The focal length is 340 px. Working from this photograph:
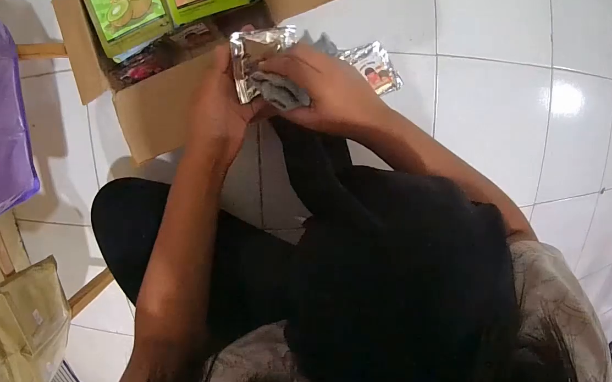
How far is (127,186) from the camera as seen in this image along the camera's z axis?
441 mm

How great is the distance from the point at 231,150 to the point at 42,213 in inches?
19.88

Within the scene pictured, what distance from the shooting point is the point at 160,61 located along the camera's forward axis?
43.8 centimetres

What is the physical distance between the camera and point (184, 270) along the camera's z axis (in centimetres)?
32.5

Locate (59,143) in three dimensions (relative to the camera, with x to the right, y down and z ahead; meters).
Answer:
(-0.444, -0.074, 0.491)

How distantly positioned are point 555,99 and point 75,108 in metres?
0.938

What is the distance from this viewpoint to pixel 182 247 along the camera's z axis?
0.321 metres

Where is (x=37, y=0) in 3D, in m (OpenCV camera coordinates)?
(-0.481, -0.332, 0.390)

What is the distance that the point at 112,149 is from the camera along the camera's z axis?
1.679ft

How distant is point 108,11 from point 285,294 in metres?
0.500

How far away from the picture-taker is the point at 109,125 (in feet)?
1.629

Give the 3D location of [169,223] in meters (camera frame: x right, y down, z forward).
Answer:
(-0.138, 0.036, 0.327)

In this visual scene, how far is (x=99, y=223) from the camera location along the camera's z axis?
1.372 feet

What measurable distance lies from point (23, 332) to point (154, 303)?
0.210m

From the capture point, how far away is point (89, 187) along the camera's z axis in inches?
20.65

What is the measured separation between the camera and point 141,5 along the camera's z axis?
0.363m

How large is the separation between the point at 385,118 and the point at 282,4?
0.185 metres

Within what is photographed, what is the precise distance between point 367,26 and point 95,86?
42.9cm

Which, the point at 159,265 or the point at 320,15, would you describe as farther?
the point at 320,15
